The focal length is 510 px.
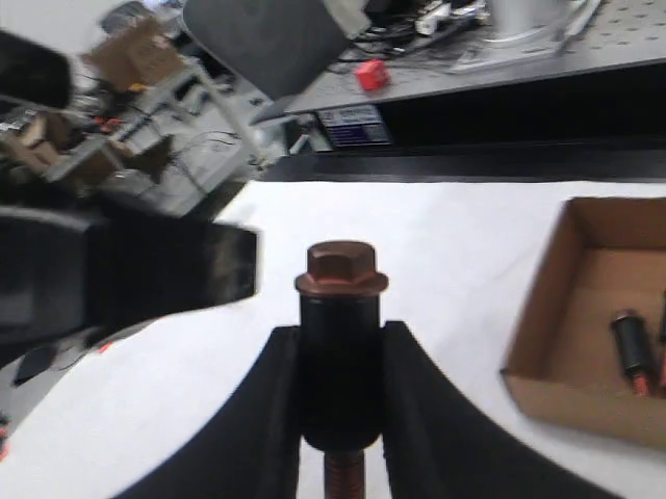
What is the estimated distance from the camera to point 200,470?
0.237 feet

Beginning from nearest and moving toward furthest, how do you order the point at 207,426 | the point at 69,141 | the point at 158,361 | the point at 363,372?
1. the point at 207,426
2. the point at 363,372
3. the point at 158,361
4. the point at 69,141

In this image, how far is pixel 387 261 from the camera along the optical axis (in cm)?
52.2

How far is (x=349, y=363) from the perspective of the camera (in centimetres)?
10.7

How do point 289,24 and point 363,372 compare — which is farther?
point 289,24

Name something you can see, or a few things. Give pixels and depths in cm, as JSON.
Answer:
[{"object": "cardboard box", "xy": [584, 410], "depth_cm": 29.4}, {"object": "black sleeve", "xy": [340, 359], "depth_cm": 10.6}]

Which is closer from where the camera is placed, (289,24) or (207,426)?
(207,426)

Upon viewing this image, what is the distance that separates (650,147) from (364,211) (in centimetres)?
29.6

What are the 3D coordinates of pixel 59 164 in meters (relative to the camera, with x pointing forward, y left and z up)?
(1.879, 1.014, 0.229)

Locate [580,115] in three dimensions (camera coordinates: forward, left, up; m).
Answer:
(0.502, -0.236, 0.109)

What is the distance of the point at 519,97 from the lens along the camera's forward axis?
538 mm

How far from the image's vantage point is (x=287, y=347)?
11.4 centimetres

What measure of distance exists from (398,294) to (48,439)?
428 mm

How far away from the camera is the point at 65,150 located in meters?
1.916

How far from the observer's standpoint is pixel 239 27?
142.4 cm

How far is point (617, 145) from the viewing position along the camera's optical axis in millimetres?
487

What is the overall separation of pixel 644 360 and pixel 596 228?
10.9 centimetres

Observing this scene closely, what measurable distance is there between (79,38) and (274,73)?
2113 millimetres
